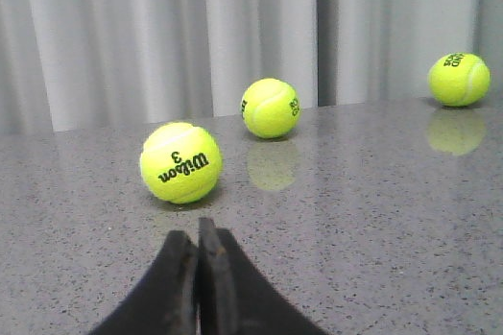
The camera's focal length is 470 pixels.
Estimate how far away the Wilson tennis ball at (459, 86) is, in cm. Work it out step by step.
Physical size ≈ 6.4 cm
Edge pixels: (459, 53), (459, 106)
Size in pixels = 106 - 53 = 53 px
Distance = focal length × physical size / size in pixels = 470 × 6.4 / 53 = 56.8 cm
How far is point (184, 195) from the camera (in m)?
0.375
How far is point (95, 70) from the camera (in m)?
0.660
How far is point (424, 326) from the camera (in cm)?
23.5
